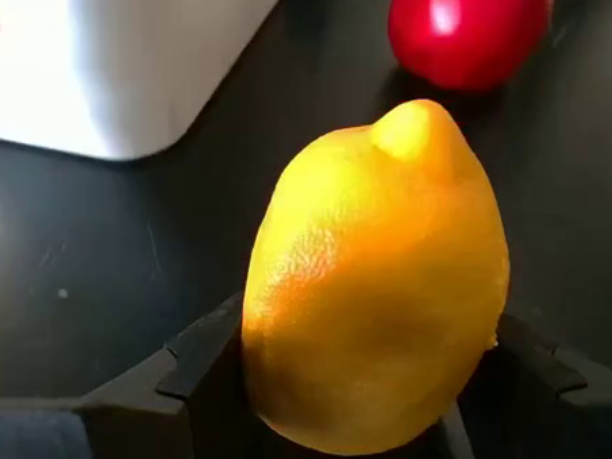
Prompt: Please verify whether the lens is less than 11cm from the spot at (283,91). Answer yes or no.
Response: No.

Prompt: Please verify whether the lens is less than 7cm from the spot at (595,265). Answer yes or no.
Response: No.

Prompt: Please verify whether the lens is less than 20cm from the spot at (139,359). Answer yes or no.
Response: Yes.

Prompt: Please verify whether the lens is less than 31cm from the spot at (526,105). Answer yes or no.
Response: Yes.

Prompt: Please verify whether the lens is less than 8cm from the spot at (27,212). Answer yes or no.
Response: No.

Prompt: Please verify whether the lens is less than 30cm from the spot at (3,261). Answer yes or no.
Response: Yes.

